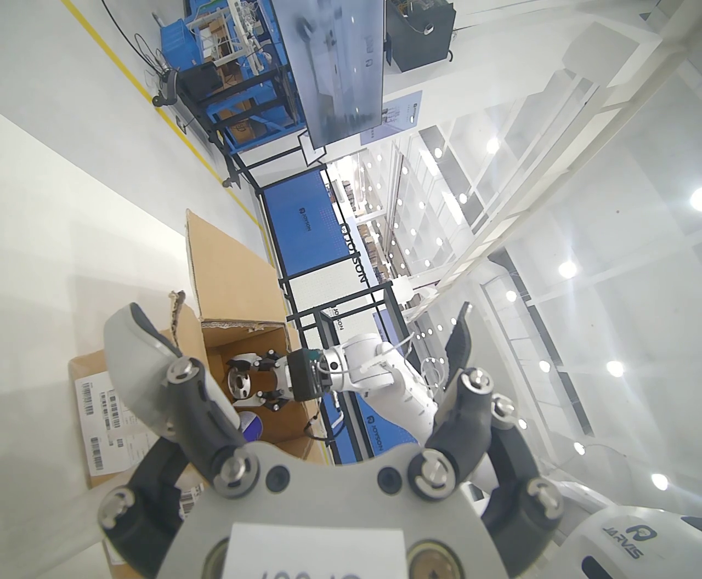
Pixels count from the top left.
From where this photo was taken, how far away is the point at <61, 364>? Tell me briefly.
The point at <61, 364> sits about 25 cm away.

I need the actual distance from the point at <515, 130> to the point at <518, 234>, not the on-screen one. Tell me briefly.
I'd say 179 cm.

What is the Euclidean distance between the point at <479, 238> and the point at <105, 249>? Tell me briefly.
Somewhere around 531 cm.

The point at <105, 249> nearer to the lens than the point at <515, 130>?
Yes

Tell me how far into the scene the point at <248, 64> sits, measured from the camera. Tell me briefly.
About 245 cm.

Calculate the distance from the point at <248, 64> to the point at <61, 364>. Tell me briefly.
The distance is about 325 cm.

